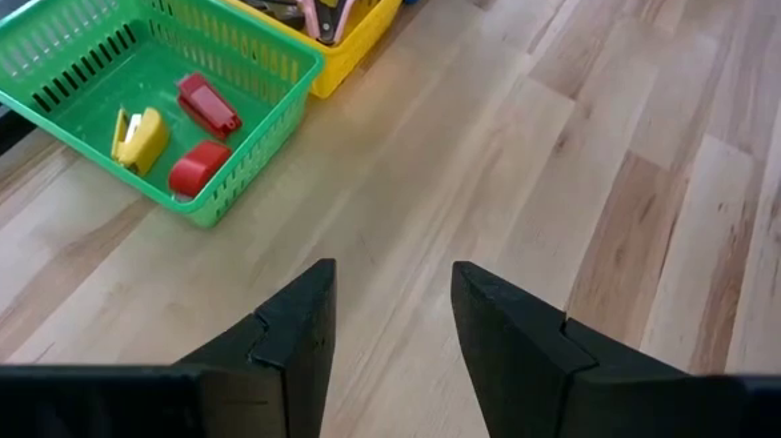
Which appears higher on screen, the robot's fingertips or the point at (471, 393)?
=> The robot's fingertips are higher in the camera image.
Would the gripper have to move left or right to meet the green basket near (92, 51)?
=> I'd say left.
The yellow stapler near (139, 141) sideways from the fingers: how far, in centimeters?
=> 13.2cm to the left to line up with the yellow stapler near (139, 141).
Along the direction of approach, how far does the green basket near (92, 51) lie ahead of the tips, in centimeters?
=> 18.5cm forward.
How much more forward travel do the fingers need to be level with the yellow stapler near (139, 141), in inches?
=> About 5.5in, forward only.
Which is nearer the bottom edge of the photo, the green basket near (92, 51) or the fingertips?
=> The fingertips are nearer the bottom of the photo than the green basket near (92, 51).
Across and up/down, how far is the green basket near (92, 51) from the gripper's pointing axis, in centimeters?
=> To center the green basket near (92, 51) on the tool axis, the gripper moves 17.4cm to the left and 5.9cm up.
